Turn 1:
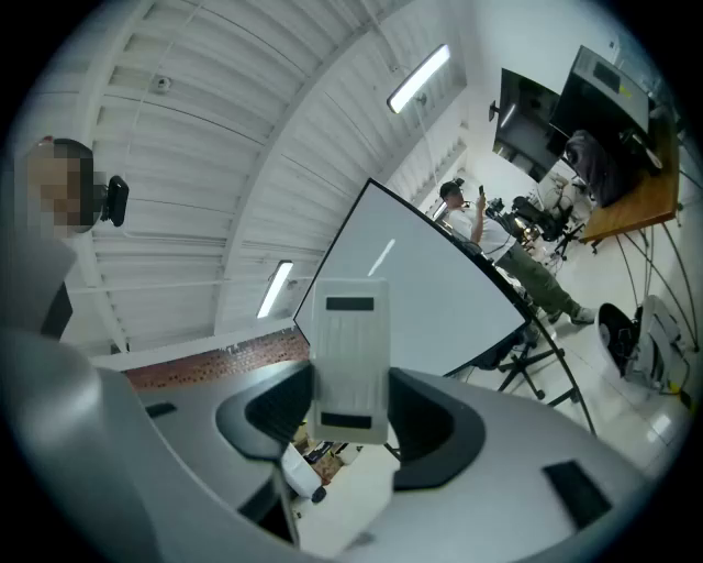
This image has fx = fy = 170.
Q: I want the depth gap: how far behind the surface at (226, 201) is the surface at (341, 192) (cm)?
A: 95 cm
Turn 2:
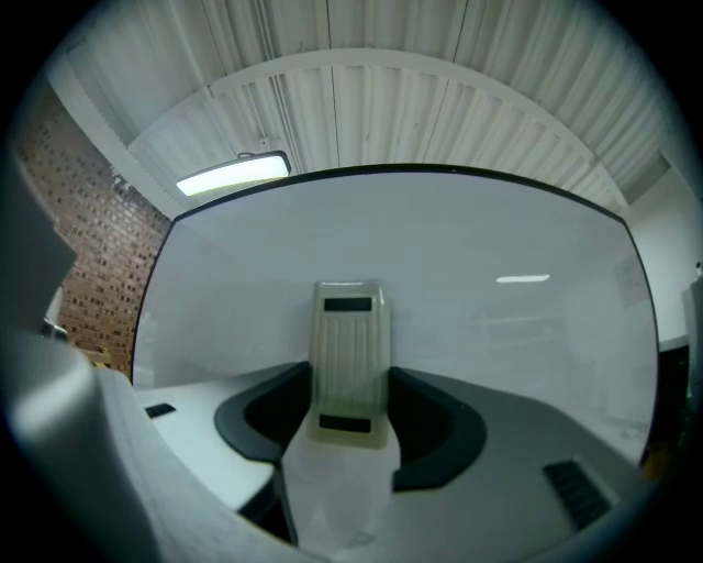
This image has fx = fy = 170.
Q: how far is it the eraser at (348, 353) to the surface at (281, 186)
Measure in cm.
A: 27 cm
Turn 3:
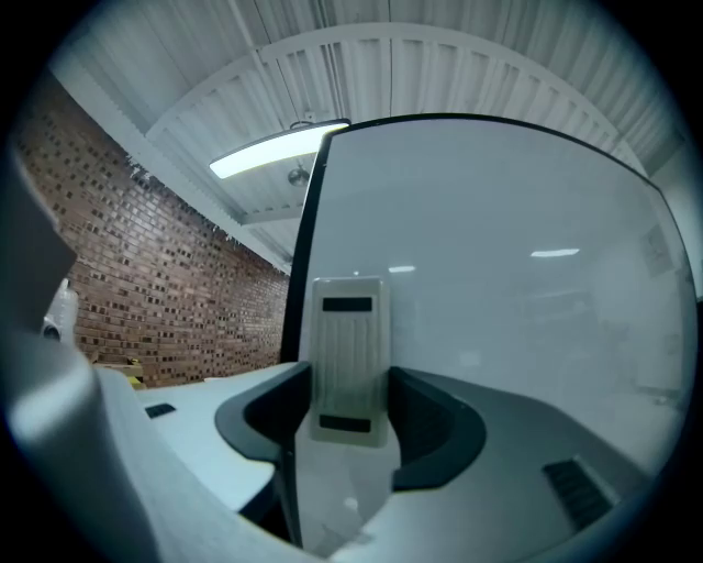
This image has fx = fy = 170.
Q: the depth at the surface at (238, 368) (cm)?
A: 204 cm
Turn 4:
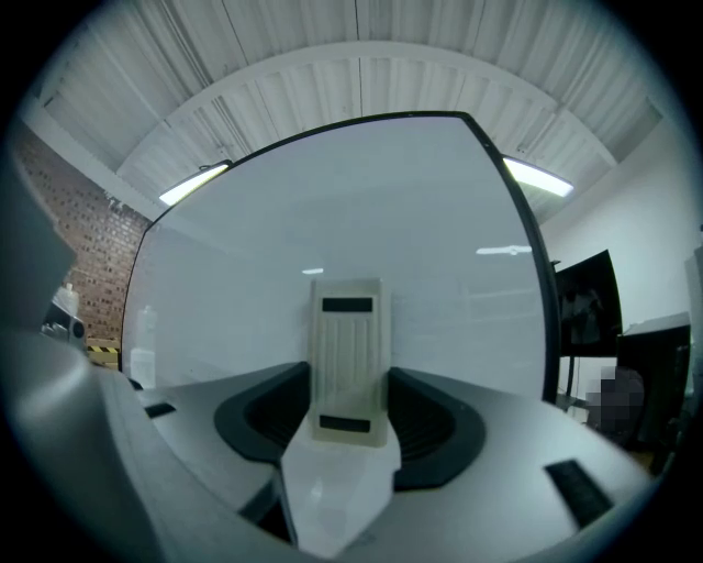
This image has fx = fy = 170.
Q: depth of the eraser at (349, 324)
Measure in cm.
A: 10 cm
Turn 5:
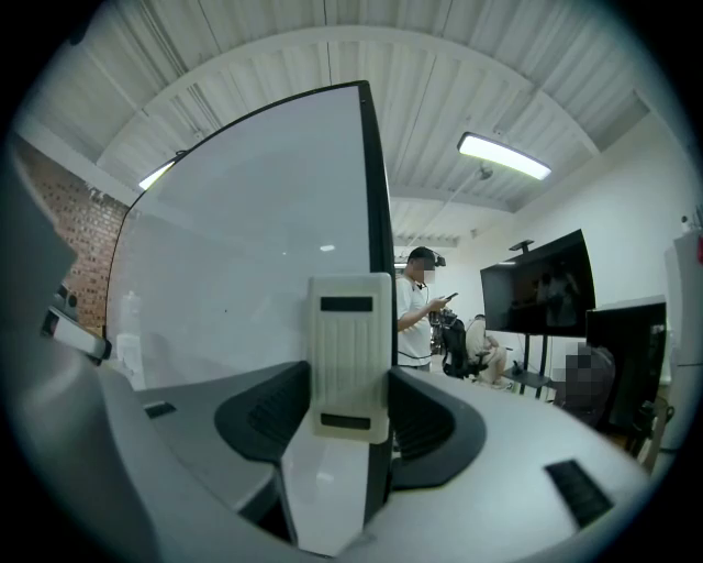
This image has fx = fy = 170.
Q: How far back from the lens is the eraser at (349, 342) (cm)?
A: 9 cm
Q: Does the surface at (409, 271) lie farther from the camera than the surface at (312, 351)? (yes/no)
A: yes
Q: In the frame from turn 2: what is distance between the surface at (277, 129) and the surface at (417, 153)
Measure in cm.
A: 121 cm
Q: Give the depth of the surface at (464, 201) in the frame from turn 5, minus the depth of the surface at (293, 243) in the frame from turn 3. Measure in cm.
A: -118 cm
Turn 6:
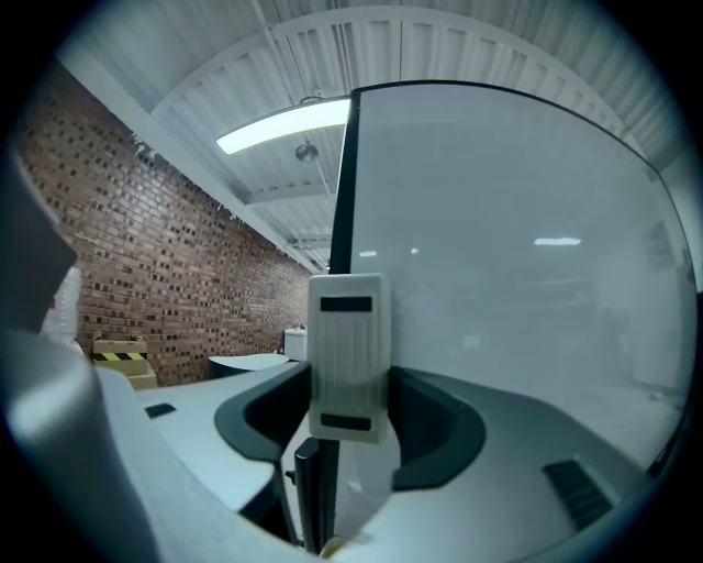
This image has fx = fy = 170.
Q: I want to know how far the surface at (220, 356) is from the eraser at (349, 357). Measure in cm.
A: 252 cm
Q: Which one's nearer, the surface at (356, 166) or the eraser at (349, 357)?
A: the eraser at (349, 357)
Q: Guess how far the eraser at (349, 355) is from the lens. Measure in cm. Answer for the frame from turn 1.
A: 10 cm
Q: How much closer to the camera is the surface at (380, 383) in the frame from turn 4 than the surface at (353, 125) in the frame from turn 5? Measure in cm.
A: 9 cm
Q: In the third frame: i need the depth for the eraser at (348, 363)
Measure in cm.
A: 9 cm
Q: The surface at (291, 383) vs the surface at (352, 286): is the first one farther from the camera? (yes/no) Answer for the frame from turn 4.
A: no
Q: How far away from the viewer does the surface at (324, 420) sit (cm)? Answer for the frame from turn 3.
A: 9 cm
